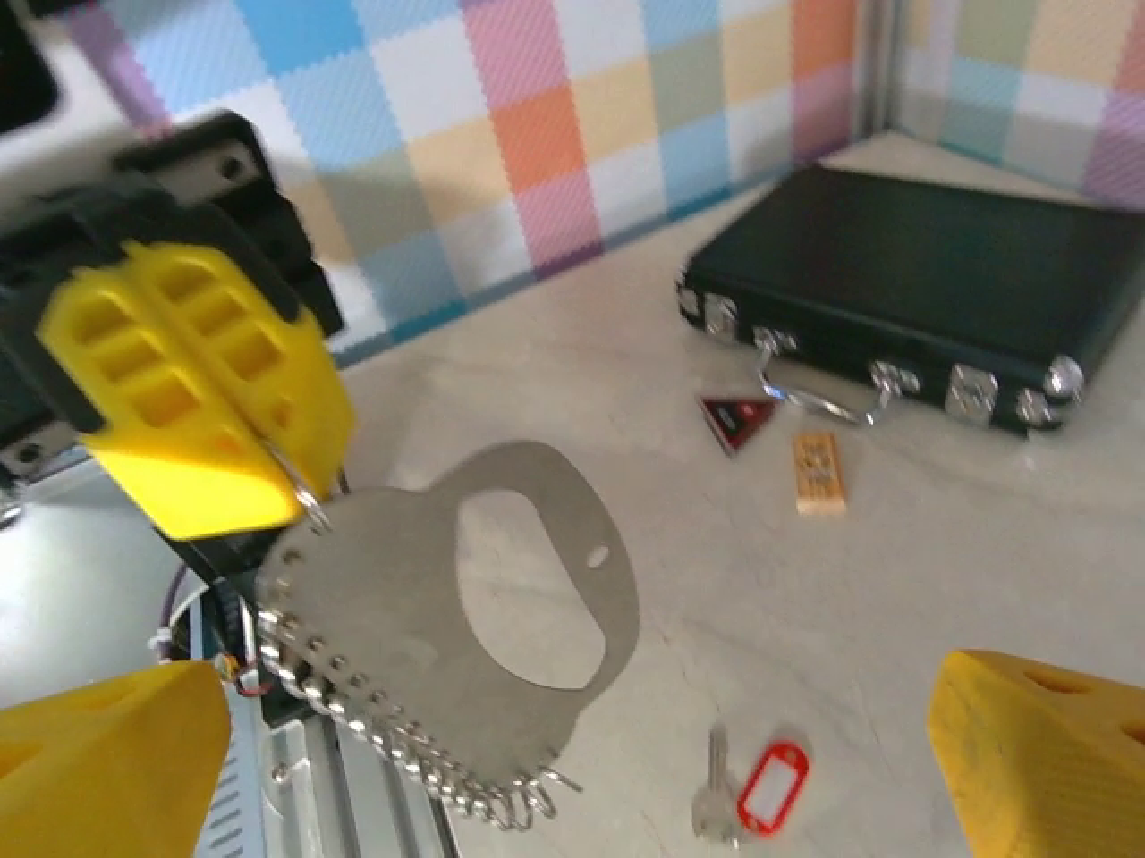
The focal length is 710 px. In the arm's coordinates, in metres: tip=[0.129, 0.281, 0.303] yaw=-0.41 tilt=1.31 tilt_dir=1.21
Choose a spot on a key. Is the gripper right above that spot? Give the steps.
Key: pixel (712, 805)
Where the gripper would land: below the picture
Gap right in the picture: about 0.015 m
Gap up in the picture: about 0.091 m
Picture right, in the arm's axes = (cos(yaw), sin(yaw)) = (cos(-0.41), sin(-0.41)) = (0.917, -0.399)
Picture up, in the arm's axes = (-sin(yaw), cos(yaw)) = (0.399, 0.917)
Move = gap right * picture right + gap up * picture up = 0.015 * (0.917, -0.399) + 0.091 * (0.399, 0.917) = (0.050, 0.077) m
New position = tip + move = (0.129, 0.281) + (0.050, 0.077) = (0.179, 0.358) m
Length of the move = sqrt(0.050^2 + 0.077^2) = 0.092 m
Lined up (within 0.02 m)? 0.092 >= 0.02, so no
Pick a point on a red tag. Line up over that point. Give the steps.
Red tag: pixel (777, 778)
Where the gripper would land: below the picture
Gap right in the picture: about 0.048 m
Gap up in the picture: about 0.100 m
Picture right, in the arm's axes = (cos(yaw), sin(yaw)) = (cos(-0.41), sin(-0.41)) = (0.917, -0.399)
Picture up, in the arm's axes = (-sin(yaw), cos(yaw)) = (0.399, 0.917)
Move = gap right * picture right + gap up * picture up = 0.048 * (0.917, -0.399) + 0.100 * (0.399, 0.917) = (0.084, 0.073) m
New position = tip + move = (0.129, 0.281) + (0.084, 0.073) = (0.213, 0.354) m
Length of the move = sqrt(0.084^2 + 0.073^2) = 0.111 m
Lined up already (within 0.02 m)? 0.111 >= 0.02, so no
